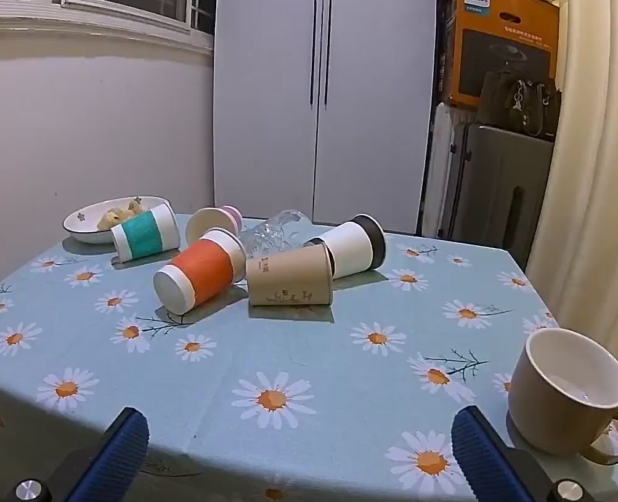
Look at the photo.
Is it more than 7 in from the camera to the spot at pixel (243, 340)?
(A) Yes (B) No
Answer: (A)
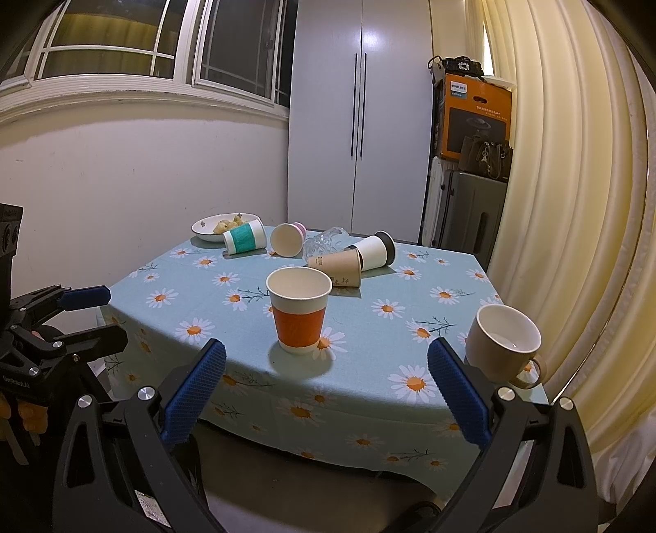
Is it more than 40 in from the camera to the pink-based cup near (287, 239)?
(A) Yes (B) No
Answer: (B)
